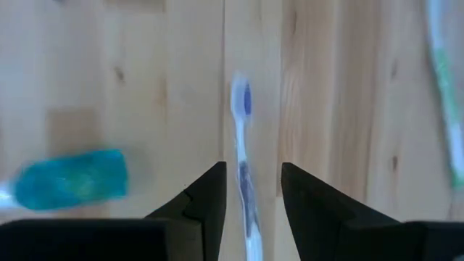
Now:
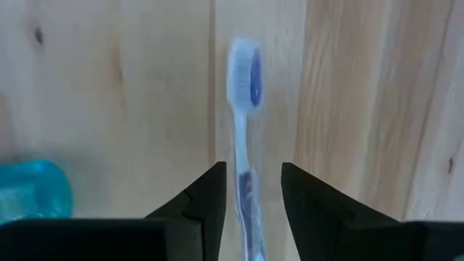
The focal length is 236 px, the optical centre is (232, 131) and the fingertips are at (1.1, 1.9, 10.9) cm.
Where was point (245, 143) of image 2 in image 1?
[243, 140]
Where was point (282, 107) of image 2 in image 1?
[268, 118]
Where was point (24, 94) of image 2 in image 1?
[107, 107]
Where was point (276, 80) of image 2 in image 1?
[263, 101]
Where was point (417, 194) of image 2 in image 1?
[372, 183]
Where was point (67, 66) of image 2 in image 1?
[134, 90]
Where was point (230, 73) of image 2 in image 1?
[232, 95]
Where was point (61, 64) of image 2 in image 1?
[131, 90]
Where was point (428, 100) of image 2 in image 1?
[370, 116]
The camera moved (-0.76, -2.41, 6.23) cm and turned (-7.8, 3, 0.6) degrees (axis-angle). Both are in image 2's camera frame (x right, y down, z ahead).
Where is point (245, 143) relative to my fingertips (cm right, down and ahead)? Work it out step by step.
Same point in image 1: (243, 140)
Lens distortion: small
Corrected for the turn = (243, 140) rotated by (7.8, -3, -0.6) degrees = (231, 108)
Parallax in y = 108 - 143 = -35 px
Pixels from centre = 108 - 131 = -23 px
Depth = (focal length × move down - pixels from centre × move ahead) / parallax = (236 × (-2.41) - (-23) × 6.23) / (-35) = (-568.76 - (-143.29)) / (-35) = -425.47 / (-35) = 12.2 cm
Right of the camera = (x - centre x) × depth / focal length = (245 - 232) × 12.2 / 236 = 0.7 cm
Down from the camera = (y - centre y) × depth / focal length = (143 - 131) × 12.2 / 236 = 0.6 cm
Offset = (right, down, depth) - fingertips = (0.7, 0.6, 12.2) - (1.1, 1.9, 10.9) = (-0.4, -1.3, 1.3) cm
Would the fingertips close on that exact spot? no
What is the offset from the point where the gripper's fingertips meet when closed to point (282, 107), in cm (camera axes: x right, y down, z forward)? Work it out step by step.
Same point in image 1: (268, 118)
Lens distortion: small
Corrected for the turn = (268, 118) rotated by (7.8, -3, -0.6) degrees = (256, 85)
Parallax in x = 256 - 282 = -26 px
Pixels from centre = 256 - 232 = 24 px
Depth = (focal length × move right - pixels from centre × move ahead) / parallax = (236 × (-0.76) - 24 × 6.23) / (-26) = (-179.36 - 149.52) / (-26) = -328.88 / (-26) = 12.6 cm
Right of the camera = (x - centre x) × depth / focal length = (282 - 232) × 12.6 / 236 = 2.7 cm
Down from the camera = (y - centre y) × depth / focal length = (107 - 131) × 12.6 / 236 = -1.3 cm
Offset = (right, down, depth) - fingertips = (2.7, -1.3, 12.6) - (1.1, 1.9, 10.9) = (1.6, -3.2, 1.7) cm
Would the fingertips close on that exact spot? no
